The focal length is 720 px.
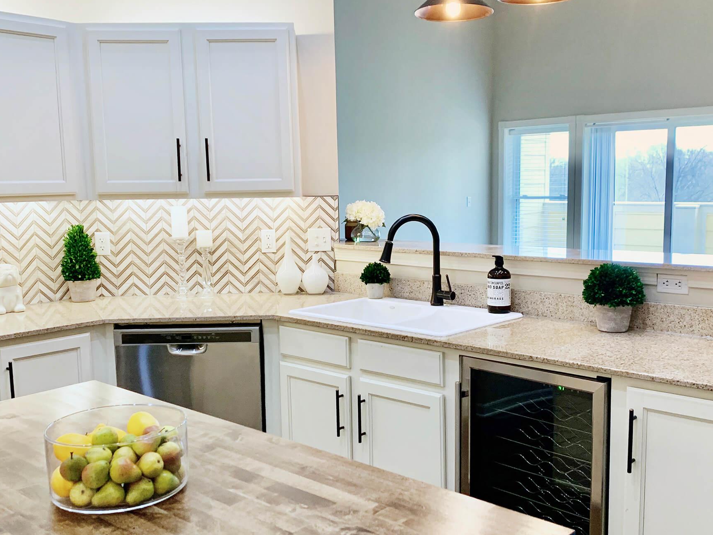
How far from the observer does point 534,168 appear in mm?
7501

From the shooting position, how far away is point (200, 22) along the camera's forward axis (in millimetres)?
3587

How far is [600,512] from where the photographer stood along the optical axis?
7.28ft

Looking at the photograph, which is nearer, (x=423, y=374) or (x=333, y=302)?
(x=423, y=374)

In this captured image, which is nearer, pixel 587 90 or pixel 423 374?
pixel 423 374

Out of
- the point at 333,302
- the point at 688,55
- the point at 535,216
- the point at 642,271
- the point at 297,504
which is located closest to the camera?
the point at 297,504

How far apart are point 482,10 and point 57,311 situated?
93.0 inches

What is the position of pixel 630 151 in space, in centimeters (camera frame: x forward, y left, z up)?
(701, -269, 114)

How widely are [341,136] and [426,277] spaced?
2450 mm

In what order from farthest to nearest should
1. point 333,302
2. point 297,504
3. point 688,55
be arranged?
1. point 688,55
2. point 333,302
3. point 297,504

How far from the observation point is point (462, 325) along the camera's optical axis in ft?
10.0

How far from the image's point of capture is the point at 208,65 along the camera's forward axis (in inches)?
139

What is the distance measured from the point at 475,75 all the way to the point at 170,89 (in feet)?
14.1

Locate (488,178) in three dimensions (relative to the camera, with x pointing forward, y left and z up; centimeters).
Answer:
(746, -138, 93)

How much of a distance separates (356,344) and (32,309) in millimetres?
1685

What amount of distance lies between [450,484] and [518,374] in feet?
1.82

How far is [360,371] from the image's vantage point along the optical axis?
294 centimetres

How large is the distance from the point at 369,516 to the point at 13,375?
2.26 m

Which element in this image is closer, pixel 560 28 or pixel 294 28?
pixel 294 28

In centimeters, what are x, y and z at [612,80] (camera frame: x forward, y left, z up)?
(686, -246, 179)

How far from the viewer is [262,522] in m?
1.23

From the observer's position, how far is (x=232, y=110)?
11.7 feet

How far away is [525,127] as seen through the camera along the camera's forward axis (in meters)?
7.36
